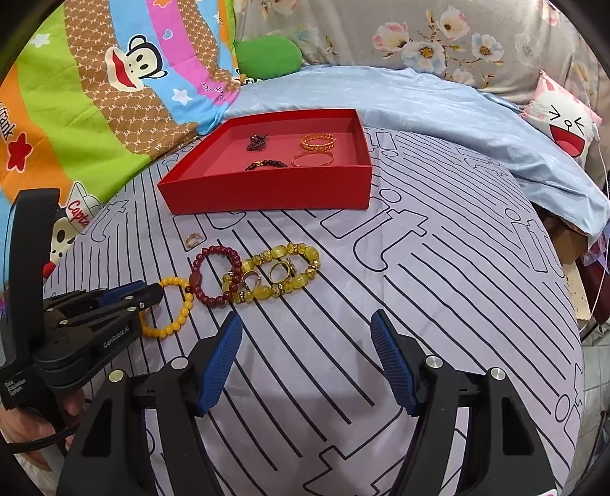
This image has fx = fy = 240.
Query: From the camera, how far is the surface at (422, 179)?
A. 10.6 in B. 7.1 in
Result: A
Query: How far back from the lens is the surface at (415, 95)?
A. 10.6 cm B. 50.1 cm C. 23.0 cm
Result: B
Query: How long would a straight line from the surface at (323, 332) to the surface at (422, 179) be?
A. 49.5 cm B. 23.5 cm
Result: B
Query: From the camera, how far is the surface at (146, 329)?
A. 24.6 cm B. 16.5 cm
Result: B
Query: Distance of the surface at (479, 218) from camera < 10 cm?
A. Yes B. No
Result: B
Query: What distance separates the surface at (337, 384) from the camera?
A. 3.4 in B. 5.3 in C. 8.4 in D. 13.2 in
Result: B
